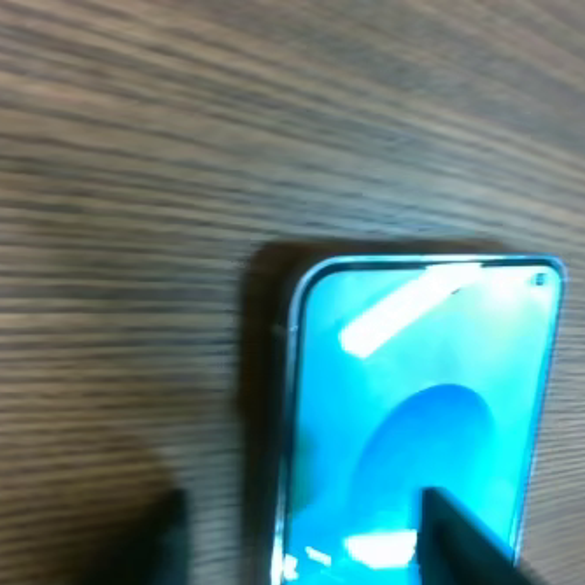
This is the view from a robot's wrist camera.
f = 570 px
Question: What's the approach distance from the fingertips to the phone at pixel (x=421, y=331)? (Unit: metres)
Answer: 0.020 m

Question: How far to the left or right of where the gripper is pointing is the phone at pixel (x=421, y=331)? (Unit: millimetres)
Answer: 21 mm right

